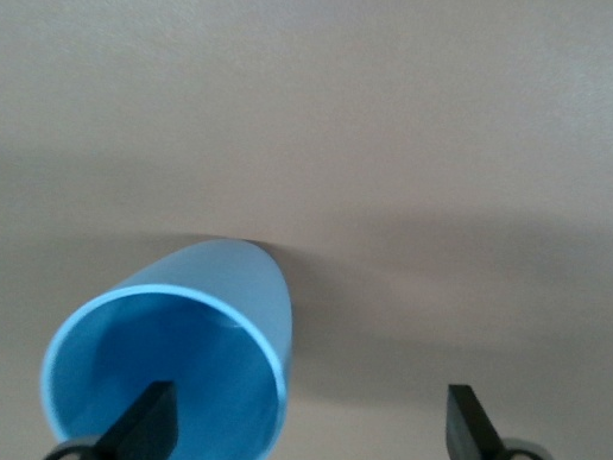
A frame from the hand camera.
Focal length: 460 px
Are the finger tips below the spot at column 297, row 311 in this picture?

Yes.

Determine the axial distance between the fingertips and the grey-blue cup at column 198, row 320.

It's 83 mm.

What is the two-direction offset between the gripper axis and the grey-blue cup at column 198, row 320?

Shift 67 mm left and 1 mm up.

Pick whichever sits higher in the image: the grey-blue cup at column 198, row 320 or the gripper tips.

In the image, the grey-blue cup at column 198, row 320 appears higher than the gripper tips.

